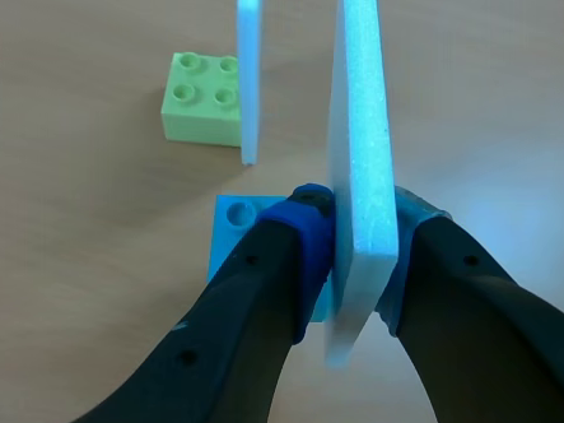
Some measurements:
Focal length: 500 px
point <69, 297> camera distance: 173 mm
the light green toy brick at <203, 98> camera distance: 190 mm
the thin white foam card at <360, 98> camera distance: 93 mm
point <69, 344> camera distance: 166 mm
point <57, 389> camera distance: 161 mm
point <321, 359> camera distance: 173 mm
